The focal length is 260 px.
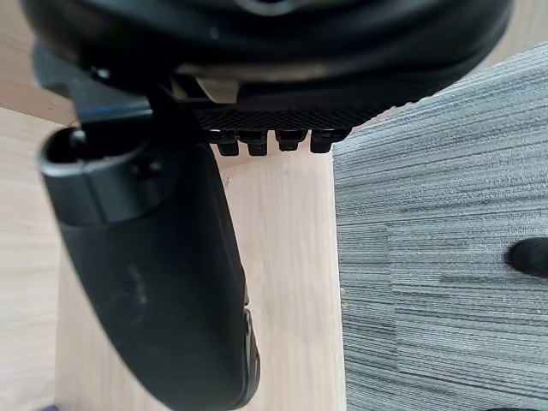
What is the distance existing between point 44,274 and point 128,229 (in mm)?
562

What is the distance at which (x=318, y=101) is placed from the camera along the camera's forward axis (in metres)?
0.068

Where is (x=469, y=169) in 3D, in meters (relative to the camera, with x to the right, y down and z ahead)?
(0.400, -0.081, 0.538)

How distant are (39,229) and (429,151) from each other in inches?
31.03

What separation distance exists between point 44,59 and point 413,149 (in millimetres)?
673

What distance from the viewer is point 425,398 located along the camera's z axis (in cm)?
54.1

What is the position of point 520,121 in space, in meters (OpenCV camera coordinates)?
(0.474, -0.170, 0.498)

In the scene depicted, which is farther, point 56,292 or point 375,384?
point 375,384

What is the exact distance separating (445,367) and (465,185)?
1.245 ft

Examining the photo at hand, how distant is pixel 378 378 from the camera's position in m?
0.600

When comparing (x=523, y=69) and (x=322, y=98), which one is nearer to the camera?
(x=322, y=98)

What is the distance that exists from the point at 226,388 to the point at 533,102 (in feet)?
2.315

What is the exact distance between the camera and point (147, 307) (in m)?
0.055

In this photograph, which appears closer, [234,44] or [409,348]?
[234,44]

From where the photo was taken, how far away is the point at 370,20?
0.044 metres

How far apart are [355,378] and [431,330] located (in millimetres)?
222

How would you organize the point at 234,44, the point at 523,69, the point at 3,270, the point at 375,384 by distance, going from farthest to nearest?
the point at 375,384, the point at 523,69, the point at 3,270, the point at 234,44

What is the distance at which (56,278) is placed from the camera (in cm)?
45.9

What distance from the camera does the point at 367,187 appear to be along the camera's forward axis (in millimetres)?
658

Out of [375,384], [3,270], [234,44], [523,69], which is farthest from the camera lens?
[375,384]

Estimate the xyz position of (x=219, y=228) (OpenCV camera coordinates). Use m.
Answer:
(-0.014, 0.005, 0.061)

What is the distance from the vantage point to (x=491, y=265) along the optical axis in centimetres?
50.1

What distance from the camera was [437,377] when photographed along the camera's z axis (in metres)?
0.533
